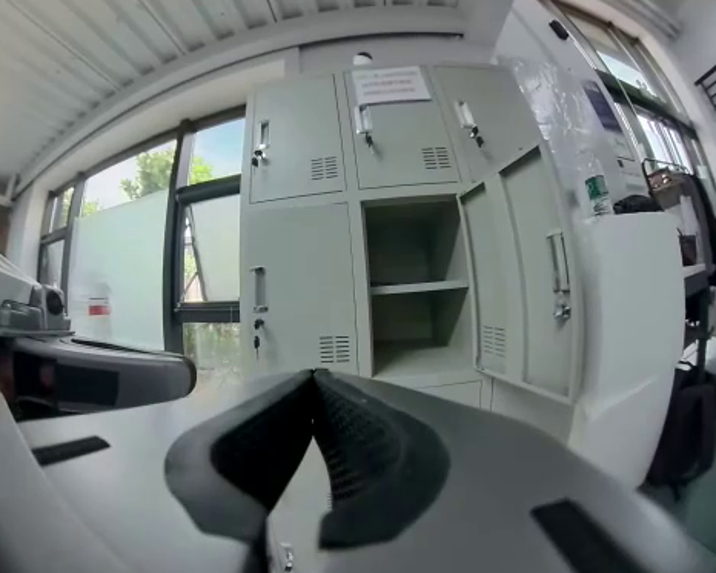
1. Can you tell me whether the spot at (x=331, y=375) or the spot at (x=198, y=128) is closer to the camera?
[A] the spot at (x=331, y=375) [B] the spot at (x=198, y=128)
[A] the spot at (x=331, y=375)
2. What's the distance to the spot at (x=172, y=66) from the camera position?
[A] 87 centimetres [B] 143 centimetres
[A] 87 centimetres
3. Check if the spot at (x=139, y=220) is closer to camera than the spot at (x=360, y=390).
[A] No [B] Yes
[A] No
4. whats closer to the camera the spot at (x=182, y=280) or the spot at (x=344, y=86)
[A] the spot at (x=182, y=280) [B] the spot at (x=344, y=86)
[B] the spot at (x=344, y=86)
5. What distance separates the spot at (x=331, y=375) from the spot at (x=139, y=220)?
[A] 212 centimetres [B] 101 centimetres
[A] 212 centimetres
